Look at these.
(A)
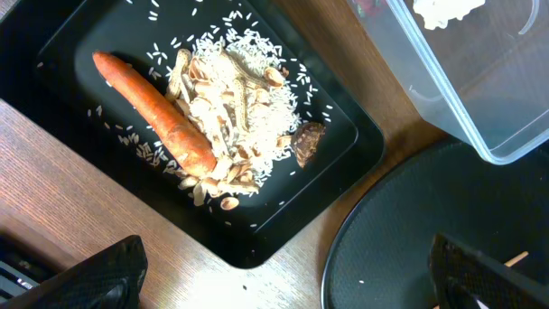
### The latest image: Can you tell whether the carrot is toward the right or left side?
left

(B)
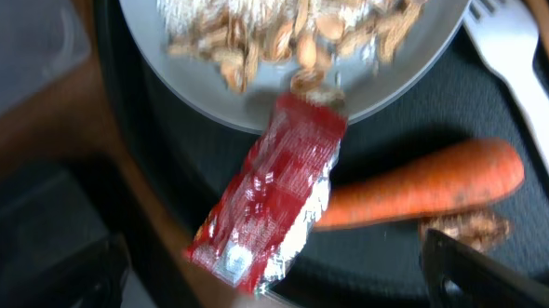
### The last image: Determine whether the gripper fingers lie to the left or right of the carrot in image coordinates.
left

